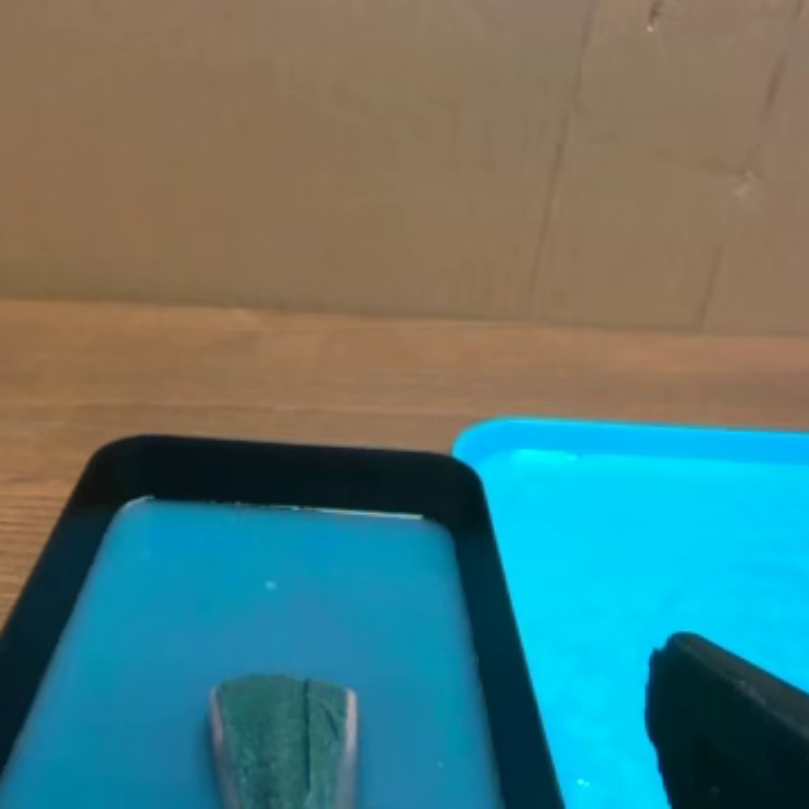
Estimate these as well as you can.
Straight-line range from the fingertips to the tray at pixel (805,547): 37.8 cm.
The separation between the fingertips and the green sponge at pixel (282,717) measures 16.6 cm.
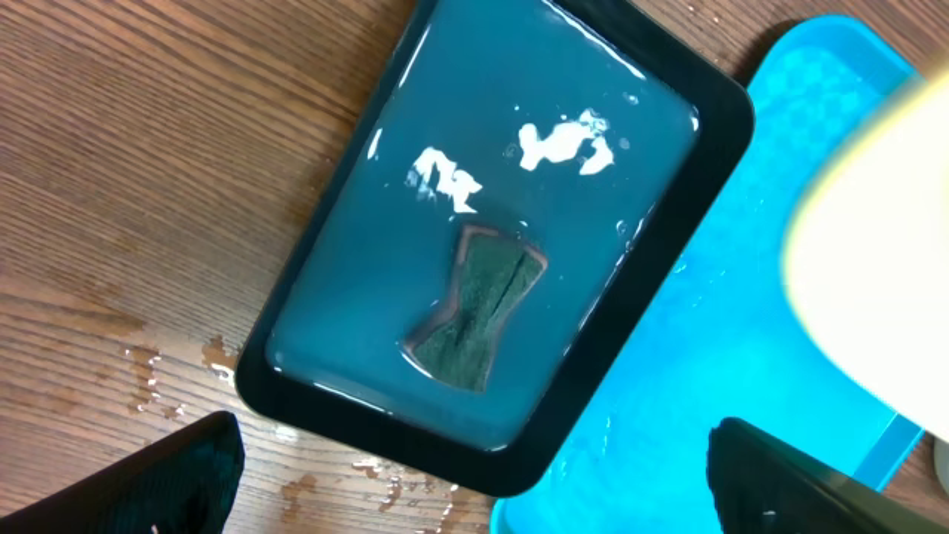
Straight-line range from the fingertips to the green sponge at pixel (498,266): 17.3 cm.
